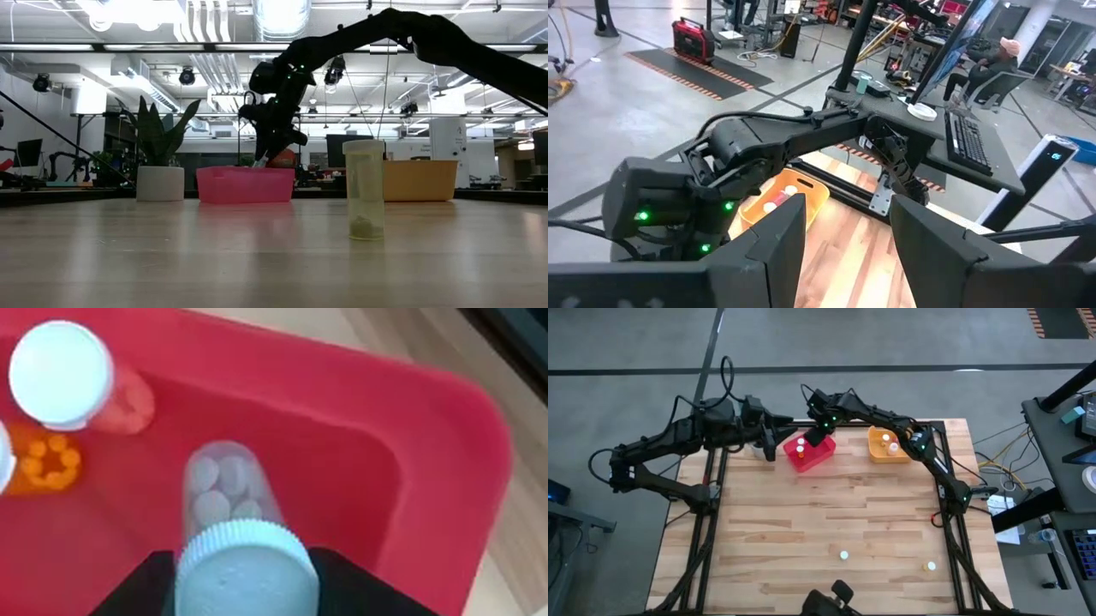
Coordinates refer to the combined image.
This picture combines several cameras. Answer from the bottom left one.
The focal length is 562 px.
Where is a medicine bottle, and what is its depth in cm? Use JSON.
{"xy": [236, 565], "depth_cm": 9.3}
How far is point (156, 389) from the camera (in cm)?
19.8
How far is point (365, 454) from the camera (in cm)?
18.6
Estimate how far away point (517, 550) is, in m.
0.178
